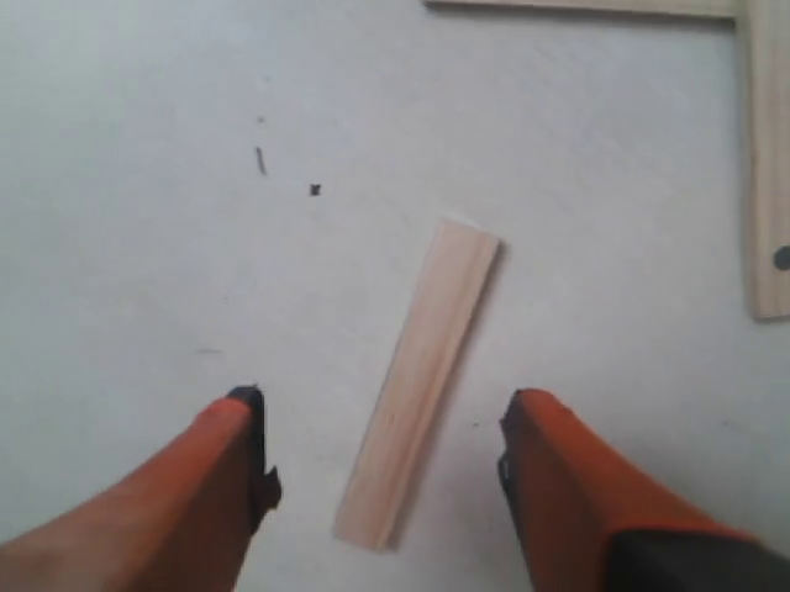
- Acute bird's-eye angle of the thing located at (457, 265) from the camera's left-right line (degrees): 72 degrees
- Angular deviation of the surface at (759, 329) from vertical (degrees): 90 degrees
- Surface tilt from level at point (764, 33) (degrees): 5 degrees
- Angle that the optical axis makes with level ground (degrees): 77 degrees
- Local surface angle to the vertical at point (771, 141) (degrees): 71 degrees
